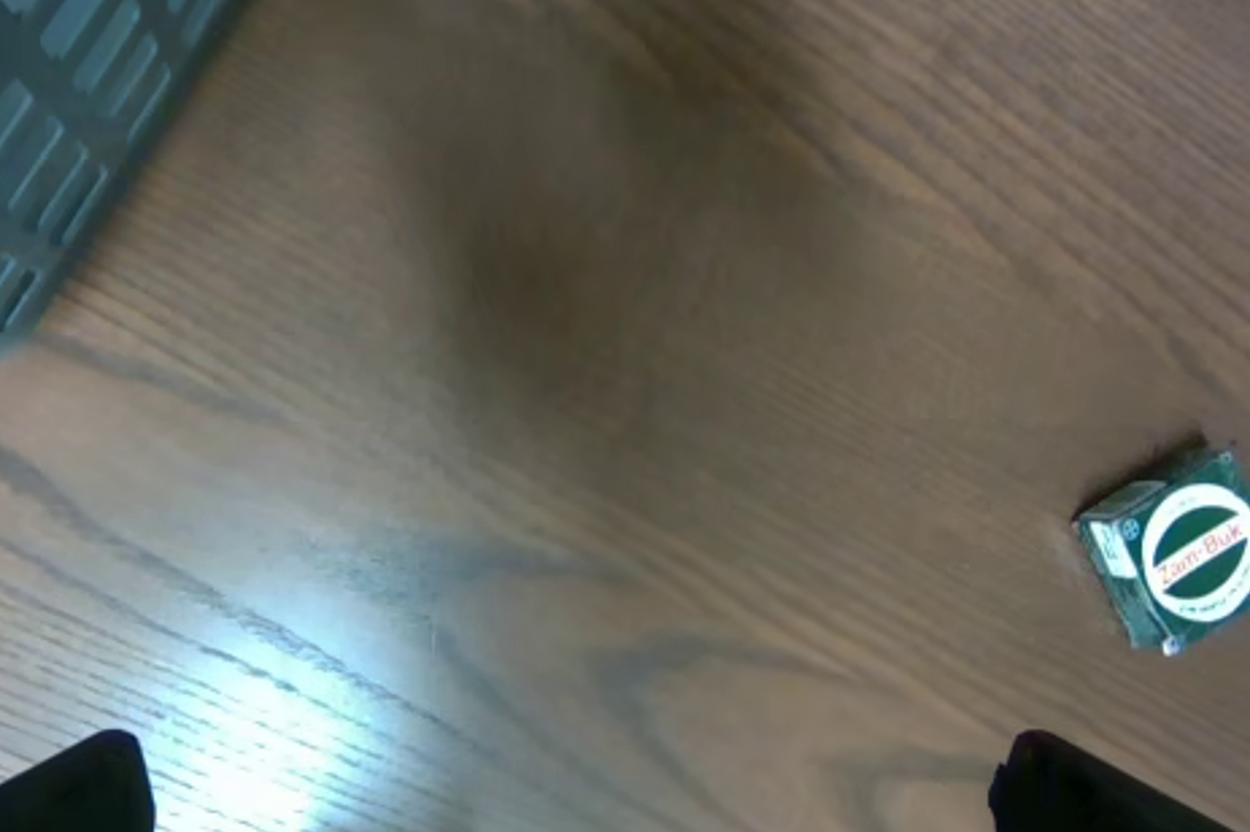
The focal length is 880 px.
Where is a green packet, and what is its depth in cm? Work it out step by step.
Position in the image: (1173, 536)
Endpoints: (1146, 478), (1219, 625)
Size in the image = √((1219 − 1146)² + (625 − 478)²) = 164 px
Physical size ≈ 6.7 cm
Distance = focal length × physical size / size in the image = 880 × 6.7 / 164 = 36.0 cm
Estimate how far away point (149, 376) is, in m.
0.314
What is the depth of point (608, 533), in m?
0.340
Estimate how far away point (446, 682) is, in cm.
33.2
